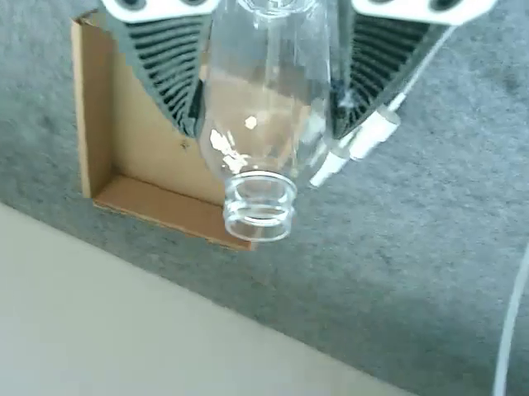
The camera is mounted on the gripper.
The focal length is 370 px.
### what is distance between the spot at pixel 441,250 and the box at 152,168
11 inches

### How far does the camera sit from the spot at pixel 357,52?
4 inches

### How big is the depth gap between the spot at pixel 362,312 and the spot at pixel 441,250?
3 inches

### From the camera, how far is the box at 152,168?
13 inches

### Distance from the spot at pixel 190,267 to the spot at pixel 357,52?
15 inches

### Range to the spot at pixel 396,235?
14 inches

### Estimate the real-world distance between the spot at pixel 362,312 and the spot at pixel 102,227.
12 inches

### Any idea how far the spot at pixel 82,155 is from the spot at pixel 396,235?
11 inches

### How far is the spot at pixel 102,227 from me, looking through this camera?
16 inches

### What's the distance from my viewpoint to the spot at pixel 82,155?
12 inches

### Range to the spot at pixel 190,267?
17 inches

